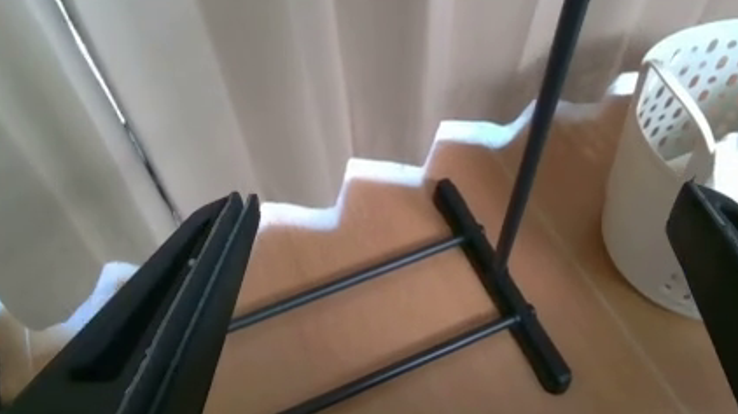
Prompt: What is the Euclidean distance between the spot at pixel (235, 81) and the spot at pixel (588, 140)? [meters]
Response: Best guess: 0.701 meters.

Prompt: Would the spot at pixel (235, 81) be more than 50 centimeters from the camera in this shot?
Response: yes

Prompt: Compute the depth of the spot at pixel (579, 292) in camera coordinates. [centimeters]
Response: The spot at pixel (579, 292) sits about 91.0 centimeters away.

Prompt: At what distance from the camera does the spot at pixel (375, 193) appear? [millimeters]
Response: 1060 millimeters or so.

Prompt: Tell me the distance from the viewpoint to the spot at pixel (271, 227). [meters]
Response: About 1.017 meters from the camera.

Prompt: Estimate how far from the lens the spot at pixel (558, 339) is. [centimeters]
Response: Depth: 85.9 centimeters.

